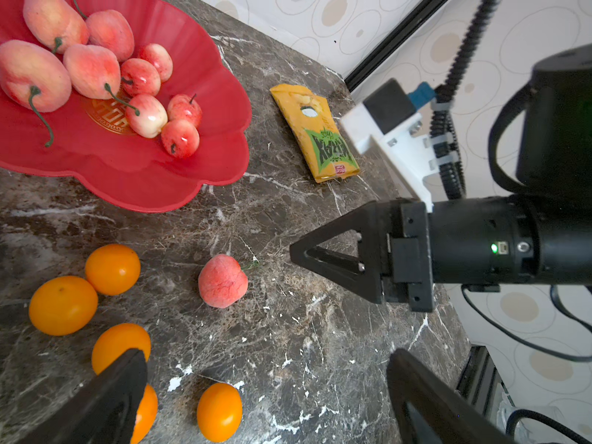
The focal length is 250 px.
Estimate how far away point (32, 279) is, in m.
0.163
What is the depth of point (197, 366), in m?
0.202
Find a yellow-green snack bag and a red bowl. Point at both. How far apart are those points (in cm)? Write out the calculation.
Yellow-green snack bag: pixel (304, 108), depth ≈ 43.9 cm
Red bowl: pixel (122, 165), depth ≈ 22.5 cm
Offset in the image plane ≈ 24.3 cm
Depth offset = 43.9 − 22.5 = 21.4 cm
Distance = √(offset in the image plane² + depth offset²) = √(24.3² + 21.4²) = 32.4 cm
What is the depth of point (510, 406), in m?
0.530
